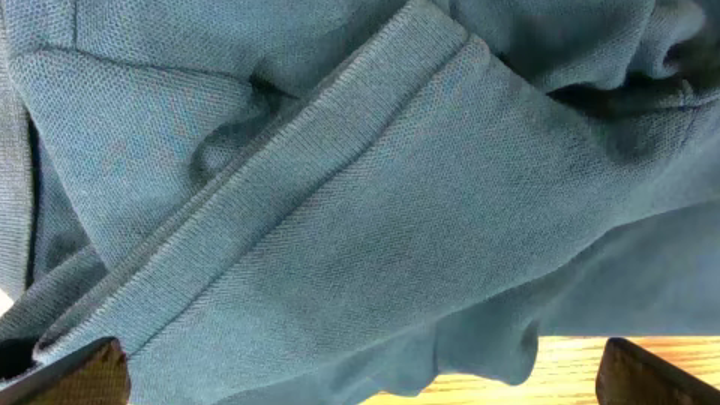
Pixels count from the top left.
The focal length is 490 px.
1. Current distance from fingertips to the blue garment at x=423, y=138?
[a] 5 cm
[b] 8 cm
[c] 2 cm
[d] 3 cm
[b] 8 cm
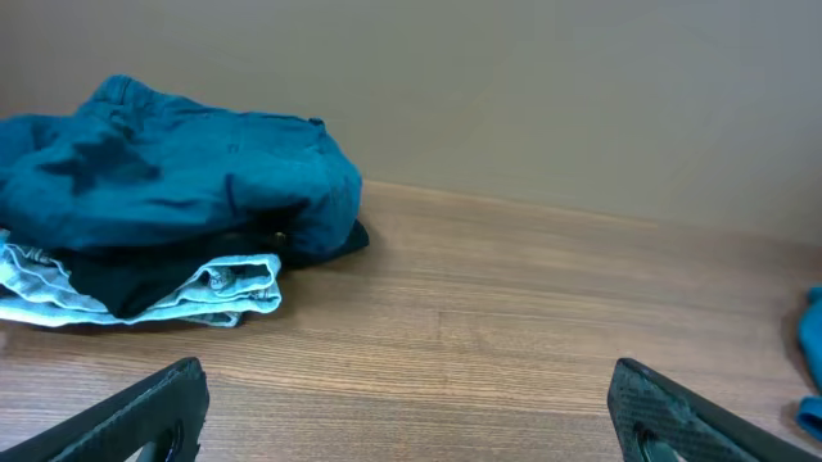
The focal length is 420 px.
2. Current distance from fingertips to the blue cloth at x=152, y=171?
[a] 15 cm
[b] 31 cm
[b] 31 cm
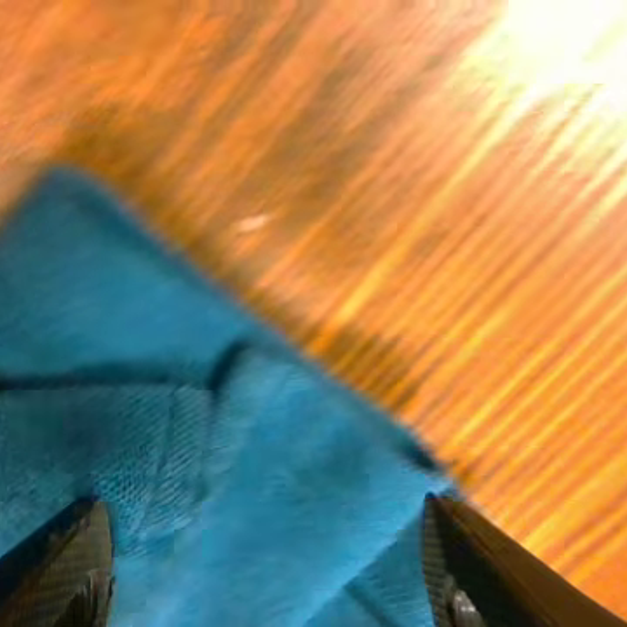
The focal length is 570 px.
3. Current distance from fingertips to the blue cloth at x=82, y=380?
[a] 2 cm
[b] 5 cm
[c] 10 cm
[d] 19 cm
[b] 5 cm
